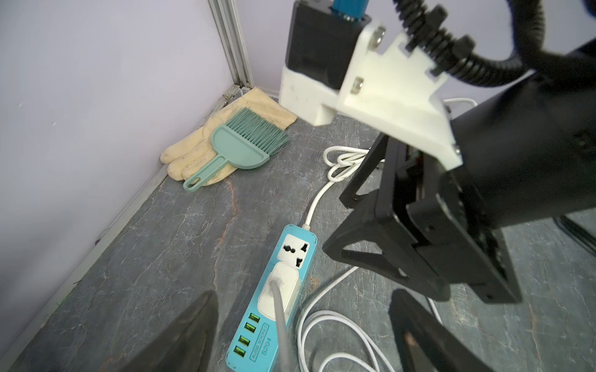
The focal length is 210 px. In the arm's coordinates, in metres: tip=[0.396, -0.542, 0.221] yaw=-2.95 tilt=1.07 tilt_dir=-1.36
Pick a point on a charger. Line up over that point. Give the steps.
Charger: pixel (281, 286)
Going straight down, the gripper lands at: (307, 323)
Error right in the image ≈ -0.027 m
Error up in the image ≈ 0.031 m
Image right, in the arm's axes = (cos(yaw), sin(yaw)) = (cos(-2.95), sin(-2.95)) = (-0.982, -0.190)
Image up, in the arm's axes = (-sin(yaw), cos(yaw)) = (0.190, -0.982)
Move = error right × image right + error up × image up = -0.027 × (-0.982, -0.190) + 0.031 × (0.190, -0.982) = (0.032, -0.025) m
New position = tip + move = (0.396, -0.542) + (0.032, -0.025) = (0.428, -0.567) m
Length of the move = √(0.032² + (-0.025)²) = 0.041 m
Already lined up (within 0.02 m)? 0.041 ≥ 0.02, so no
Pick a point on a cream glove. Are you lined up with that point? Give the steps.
Cream glove: pixel (199, 151)
Going straight down, the gripper lands at: (307, 323)
Error right in the image ≈ -0.192 m
Error up in the image ≈ 0.254 m
Image right, in the arm's axes = (cos(yaw), sin(yaw)) = (cos(-2.95), sin(-2.95)) = (-0.982, -0.190)
Image up, in the arm's axes = (-sin(yaw), cos(yaw)) = (0.190, -0.982)
Move = error right × image right + error up × image up = -0.192 × (-0.982, -0.190) + 0.254 × (0.190, -0.982) = (0.237, -0.213) m
New position = tip + move = (0.396, -0.542) + (0.237, -0.213) = (0.633, -0.755) m
Length of the move = √(0.237² + (-0.213)²) = 0.319 m
Lined up (within 0.02 m)? 0.319 ≥ 0.02, so no
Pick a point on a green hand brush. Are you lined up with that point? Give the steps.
Green hand brush: pixel (245, 141)
Going straight down, the gripper lands at: (307, 323)
Error right in the image ≈ -0.106 m
Error up in the image ≈ 0.270 m
Image right, in the arm's axes = (cos(yaw), sin(yaw)) = (cos(-2.95), sin(-2.95)) = (-0.982, -0.190)
Image up, in the arm's axes = (-sin(yaw), cos(yaw)) = (0.190, -0.982)
Move = error right × image right + error up × image up = -0.106 × (-0.982, -0.190) + 0.270 × (0.190, -0.982) = (0.155, -0.245) m
New position = tip + move = (0.396, -0.542) + (0.155, -0.245) = (0.551, -0.787) m
Length of the move = √(0.155² + (-0.245)²) = 0.290 m
Lined up (within 0.02 m)? 0.290 ≥ 0.02, so no
